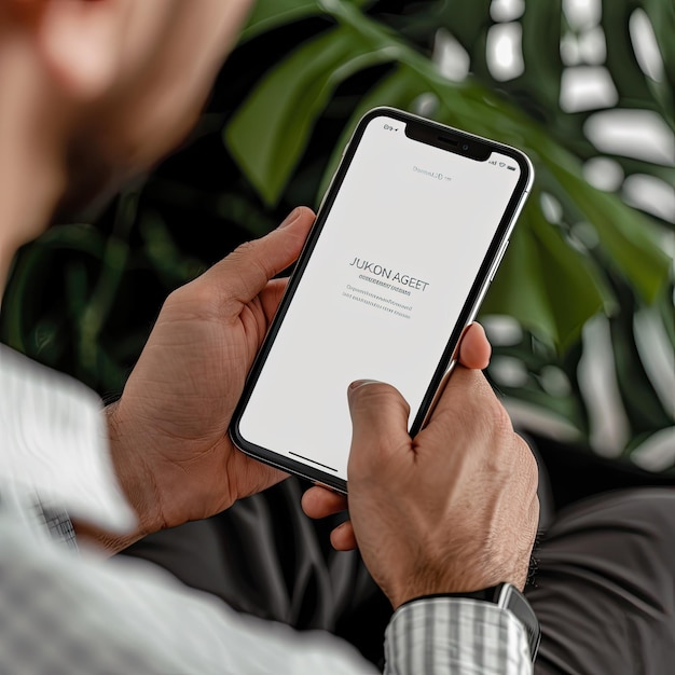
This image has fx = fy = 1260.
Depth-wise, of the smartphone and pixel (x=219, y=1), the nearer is the smartphone.
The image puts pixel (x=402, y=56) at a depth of 523 millimeters.
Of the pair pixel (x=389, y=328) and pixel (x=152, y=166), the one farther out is pixel (x=152, y=166).
